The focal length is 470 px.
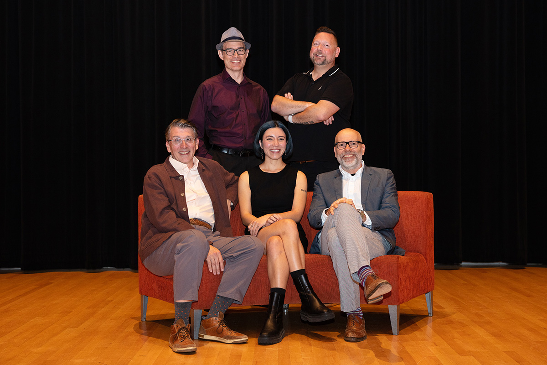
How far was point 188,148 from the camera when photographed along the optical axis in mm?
2818

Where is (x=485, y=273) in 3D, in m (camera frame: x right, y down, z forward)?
(2.04, 0.87, 4.56)

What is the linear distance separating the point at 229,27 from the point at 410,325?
344 centimetres

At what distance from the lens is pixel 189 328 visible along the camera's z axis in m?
2.45

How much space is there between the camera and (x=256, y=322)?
2.96 metres

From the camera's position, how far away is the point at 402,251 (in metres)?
2.88

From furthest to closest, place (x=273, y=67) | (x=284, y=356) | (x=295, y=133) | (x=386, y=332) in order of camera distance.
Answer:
(x=273, y=67), (x=295, y=133), (x=386, y=332), (x=284, y=356)

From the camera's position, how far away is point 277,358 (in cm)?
222

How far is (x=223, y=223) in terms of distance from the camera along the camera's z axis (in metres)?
2.84

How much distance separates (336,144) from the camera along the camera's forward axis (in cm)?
299

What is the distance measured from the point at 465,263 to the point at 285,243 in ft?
10.1

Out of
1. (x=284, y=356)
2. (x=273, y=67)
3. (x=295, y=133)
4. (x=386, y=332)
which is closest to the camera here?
(x=284, y=356)

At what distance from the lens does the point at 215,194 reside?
2840 millimetres

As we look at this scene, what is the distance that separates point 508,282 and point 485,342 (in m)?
1.92

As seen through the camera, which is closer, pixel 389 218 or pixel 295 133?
pixel 389 218

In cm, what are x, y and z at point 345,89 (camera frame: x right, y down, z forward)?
(51, -65, 332)

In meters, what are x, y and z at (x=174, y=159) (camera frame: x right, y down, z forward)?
(-0.59, -0.14, 2.84)

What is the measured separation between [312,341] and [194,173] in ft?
3.84

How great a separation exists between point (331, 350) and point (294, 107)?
1.68 meters

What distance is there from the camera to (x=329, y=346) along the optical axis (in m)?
2.41

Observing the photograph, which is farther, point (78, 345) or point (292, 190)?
point (292, 190)

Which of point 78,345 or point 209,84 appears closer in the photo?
point 78,345

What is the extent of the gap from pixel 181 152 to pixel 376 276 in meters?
1.32
